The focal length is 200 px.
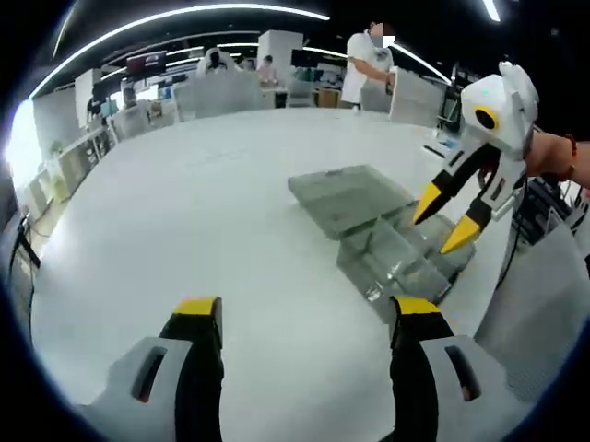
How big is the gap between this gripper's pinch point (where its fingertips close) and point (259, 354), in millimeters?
83

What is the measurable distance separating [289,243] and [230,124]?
66.2 centimetres

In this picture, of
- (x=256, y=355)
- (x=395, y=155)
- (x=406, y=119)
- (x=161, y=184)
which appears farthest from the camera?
(x=406, y=119)

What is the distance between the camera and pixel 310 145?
1.690ft

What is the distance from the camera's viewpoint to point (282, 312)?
0.567 ft

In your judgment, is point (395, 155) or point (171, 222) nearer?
point (171, 222)

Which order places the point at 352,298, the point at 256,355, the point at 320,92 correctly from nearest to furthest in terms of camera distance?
the point at 256,355
the point at 352,298
the point at 320,92

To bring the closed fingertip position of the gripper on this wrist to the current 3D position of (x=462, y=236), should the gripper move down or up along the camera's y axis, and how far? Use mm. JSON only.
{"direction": "up", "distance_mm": 30}

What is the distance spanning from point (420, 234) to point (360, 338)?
0.147m

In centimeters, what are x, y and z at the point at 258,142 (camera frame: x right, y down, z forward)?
(-12.9, -20.4, 52.2)

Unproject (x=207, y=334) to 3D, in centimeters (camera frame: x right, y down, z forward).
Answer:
(-4.1, 5.2, 6.5)

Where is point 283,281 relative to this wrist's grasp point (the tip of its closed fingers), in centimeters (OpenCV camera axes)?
(-1.9, 2.2, 7.7)

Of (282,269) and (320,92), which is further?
(320,92)

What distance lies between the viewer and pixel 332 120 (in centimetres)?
83.3

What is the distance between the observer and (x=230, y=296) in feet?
0.589

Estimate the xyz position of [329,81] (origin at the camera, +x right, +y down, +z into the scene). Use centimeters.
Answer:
(56.7, -292.3, 358.7)

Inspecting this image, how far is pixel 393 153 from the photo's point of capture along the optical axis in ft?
1.790

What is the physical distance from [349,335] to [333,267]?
0.083m

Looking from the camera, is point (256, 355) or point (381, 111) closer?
point (256, 355)

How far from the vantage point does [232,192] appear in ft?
1.055

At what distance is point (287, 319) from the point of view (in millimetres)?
167

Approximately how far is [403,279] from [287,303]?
131mm

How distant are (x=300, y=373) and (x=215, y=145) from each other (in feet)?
1.829

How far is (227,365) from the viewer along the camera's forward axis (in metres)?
0.124

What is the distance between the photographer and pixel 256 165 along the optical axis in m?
0.406

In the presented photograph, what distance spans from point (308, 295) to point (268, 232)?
0.102m

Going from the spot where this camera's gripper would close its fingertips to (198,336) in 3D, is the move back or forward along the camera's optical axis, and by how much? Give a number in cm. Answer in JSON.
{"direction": "back", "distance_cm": 6.3}
